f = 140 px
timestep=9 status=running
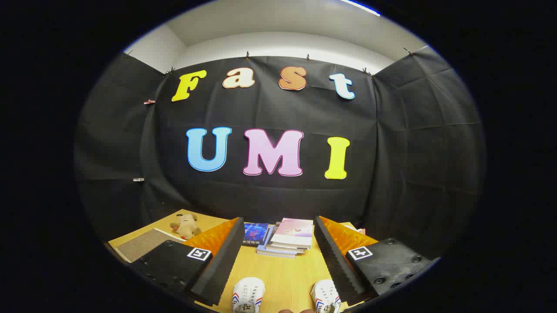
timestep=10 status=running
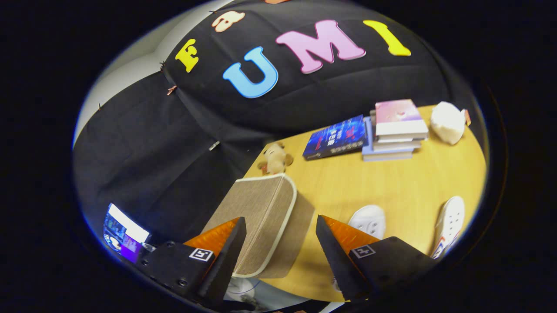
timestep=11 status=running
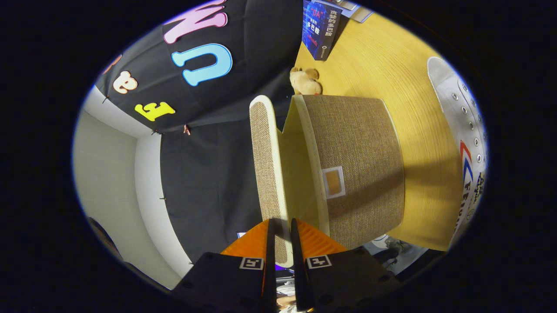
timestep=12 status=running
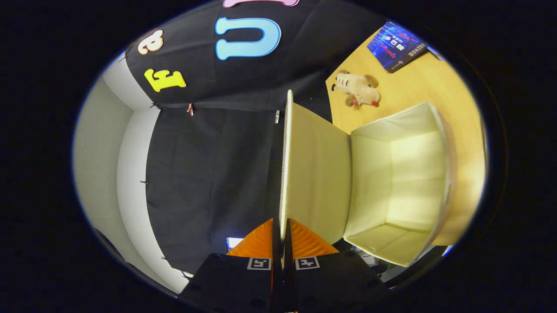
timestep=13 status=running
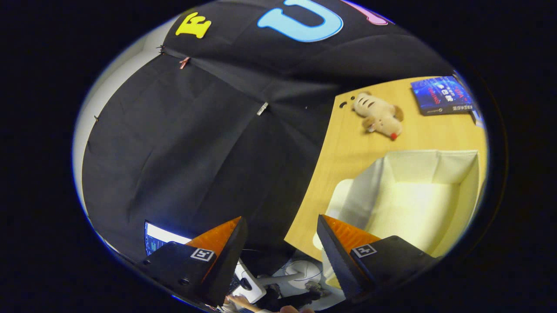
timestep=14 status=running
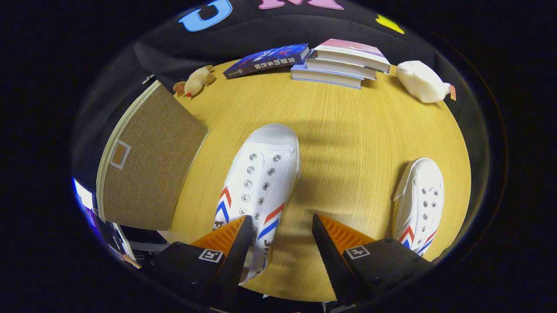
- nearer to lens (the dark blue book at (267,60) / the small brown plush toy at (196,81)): the dark blue book
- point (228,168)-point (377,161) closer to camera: point (377,161)
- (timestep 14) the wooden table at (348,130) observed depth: 20 centimetres
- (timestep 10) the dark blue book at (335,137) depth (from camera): 52 centimetres
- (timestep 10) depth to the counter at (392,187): 29 centimetres
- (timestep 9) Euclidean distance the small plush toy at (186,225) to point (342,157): 102 centimetres
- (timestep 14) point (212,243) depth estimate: 8 centimetres
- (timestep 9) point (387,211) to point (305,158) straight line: 74 centimetres
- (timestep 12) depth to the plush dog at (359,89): 37 centimetres
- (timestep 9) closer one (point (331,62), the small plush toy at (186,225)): the small plush toy at (186,225)
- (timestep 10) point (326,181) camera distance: 45 centimetres
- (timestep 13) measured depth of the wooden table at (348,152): 48 centimetres
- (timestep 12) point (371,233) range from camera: 24 centimetres
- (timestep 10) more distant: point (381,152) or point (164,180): point (164,180)
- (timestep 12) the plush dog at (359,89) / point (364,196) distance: 39 centimetres
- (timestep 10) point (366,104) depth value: 59 centimetres
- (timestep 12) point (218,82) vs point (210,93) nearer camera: point (218,82)
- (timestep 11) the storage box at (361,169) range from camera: 17 centimetres
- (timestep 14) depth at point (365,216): 14 centimetres
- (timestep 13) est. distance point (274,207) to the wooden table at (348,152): 61 centimetres
